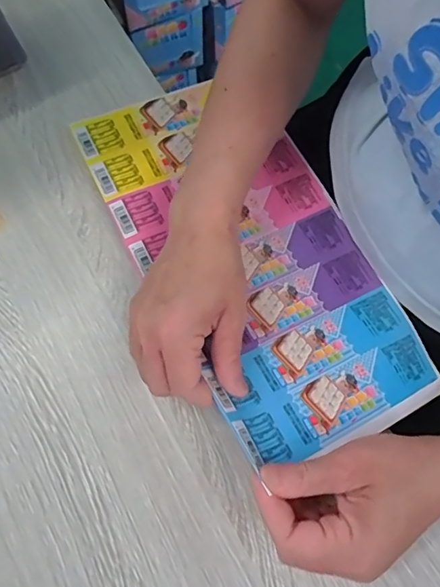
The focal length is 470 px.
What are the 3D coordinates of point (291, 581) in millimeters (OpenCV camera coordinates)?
(48, 189, 326)

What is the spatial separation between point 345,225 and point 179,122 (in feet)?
0.569

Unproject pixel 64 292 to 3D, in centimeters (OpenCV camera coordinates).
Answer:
(-12.2, -0.2, 38.2)

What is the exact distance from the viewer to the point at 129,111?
1.367 ft

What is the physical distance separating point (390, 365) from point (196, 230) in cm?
17.4

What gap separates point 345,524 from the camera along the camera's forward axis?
0.264 metres

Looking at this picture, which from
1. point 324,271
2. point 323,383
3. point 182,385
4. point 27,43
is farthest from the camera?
point 27,43

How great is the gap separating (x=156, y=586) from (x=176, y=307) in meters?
0.187

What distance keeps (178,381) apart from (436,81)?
0.224 metres

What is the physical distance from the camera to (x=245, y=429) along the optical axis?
1.001 ft

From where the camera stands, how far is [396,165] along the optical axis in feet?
1.117

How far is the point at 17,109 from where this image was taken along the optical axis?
0.429 meters

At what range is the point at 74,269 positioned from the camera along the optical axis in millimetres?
386

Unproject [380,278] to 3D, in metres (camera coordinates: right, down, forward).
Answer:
(0.130, -0.013, 0.378)

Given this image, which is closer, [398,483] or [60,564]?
[398,483]

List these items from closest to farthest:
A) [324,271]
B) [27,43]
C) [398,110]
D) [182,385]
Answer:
[398,110] < [182,385] < [324,271] < [27,43]

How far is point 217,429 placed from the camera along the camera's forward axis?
35.2 cm

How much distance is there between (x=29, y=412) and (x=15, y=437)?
0.018 metres

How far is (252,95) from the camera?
0.328 meters

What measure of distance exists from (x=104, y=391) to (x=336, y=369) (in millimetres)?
171

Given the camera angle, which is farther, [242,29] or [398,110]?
[242,29]

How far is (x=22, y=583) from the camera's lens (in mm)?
331
